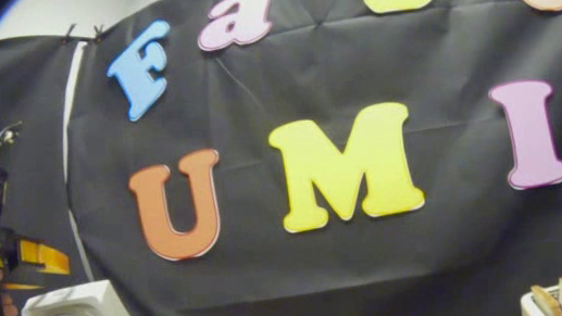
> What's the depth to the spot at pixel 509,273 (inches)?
I'd estimate 25.4 inches.
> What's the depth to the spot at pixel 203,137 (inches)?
I'd estimate 38.1 inches.
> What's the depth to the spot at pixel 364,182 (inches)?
I'd estimate 32.5 inches.
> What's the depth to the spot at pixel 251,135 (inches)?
I'd estimate 36.7 inches.
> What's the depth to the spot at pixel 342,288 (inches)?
I'd estimate 30.9 inches.
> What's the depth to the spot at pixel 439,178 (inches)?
I'd estimate 29.9 inches.
